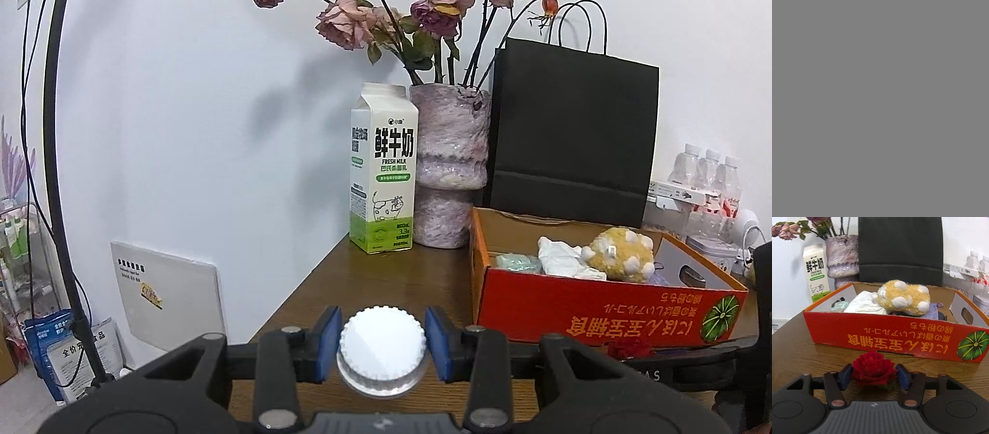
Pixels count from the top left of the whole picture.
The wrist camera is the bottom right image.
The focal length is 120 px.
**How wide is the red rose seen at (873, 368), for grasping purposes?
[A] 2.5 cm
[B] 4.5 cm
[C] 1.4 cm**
[B]

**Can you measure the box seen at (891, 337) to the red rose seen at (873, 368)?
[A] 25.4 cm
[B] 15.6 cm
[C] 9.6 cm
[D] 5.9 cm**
[D]

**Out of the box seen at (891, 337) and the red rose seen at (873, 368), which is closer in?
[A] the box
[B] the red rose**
[B]

